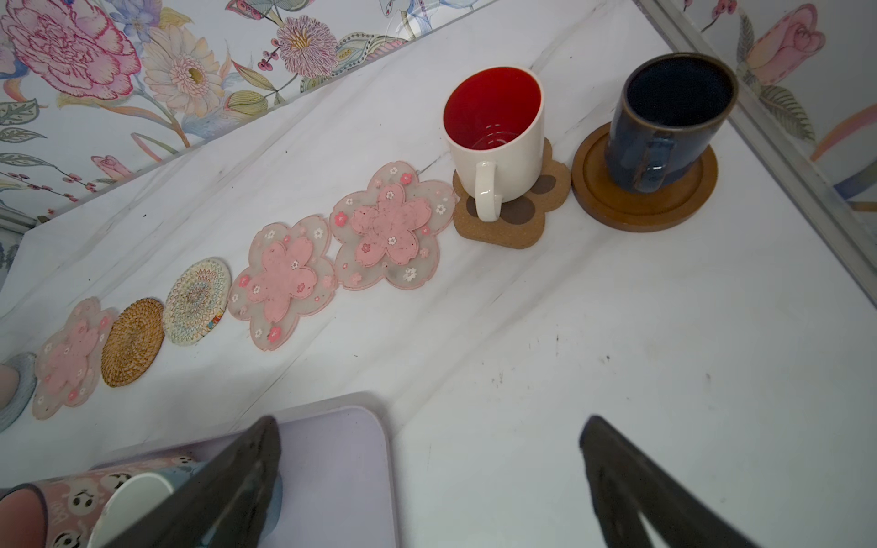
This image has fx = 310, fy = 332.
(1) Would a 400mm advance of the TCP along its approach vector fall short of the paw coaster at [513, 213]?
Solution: no
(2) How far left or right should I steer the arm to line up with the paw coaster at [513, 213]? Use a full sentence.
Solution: Relative to the jaws, the side-to-side position of the paw coaster at [513, 213] is 87mm right.
